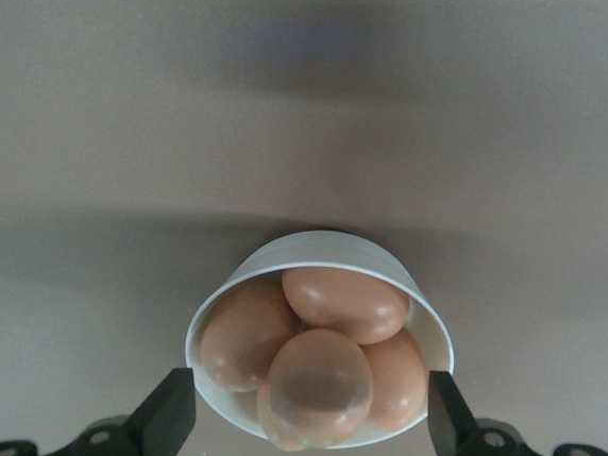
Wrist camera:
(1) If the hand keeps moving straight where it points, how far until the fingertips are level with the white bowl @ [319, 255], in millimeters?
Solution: 6
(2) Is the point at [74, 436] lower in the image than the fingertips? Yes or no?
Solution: yes
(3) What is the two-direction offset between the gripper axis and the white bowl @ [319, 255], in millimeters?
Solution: right 2, then up 50
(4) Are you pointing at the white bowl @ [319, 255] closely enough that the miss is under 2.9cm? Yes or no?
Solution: no
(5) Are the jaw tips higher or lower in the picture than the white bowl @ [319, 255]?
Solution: lower
